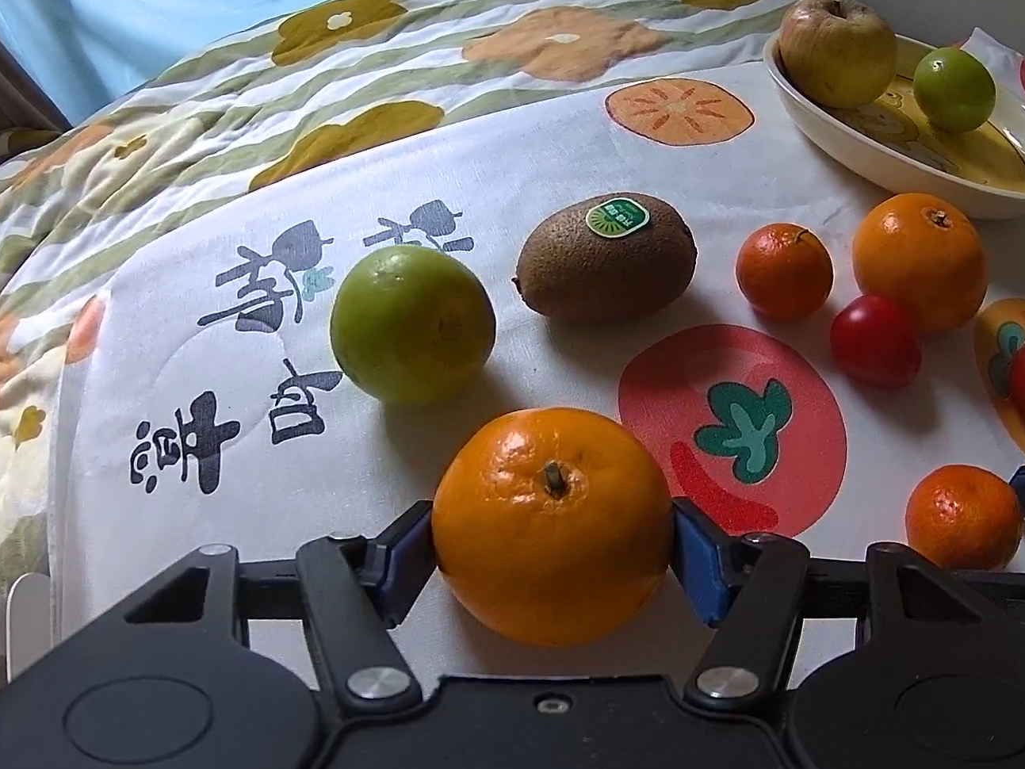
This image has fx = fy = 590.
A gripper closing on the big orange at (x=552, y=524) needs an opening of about 5.4 centimetres.
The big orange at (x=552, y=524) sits 11.8 centimetres from the camera.
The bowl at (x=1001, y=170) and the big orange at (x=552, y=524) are 34.0 centimetres apart.
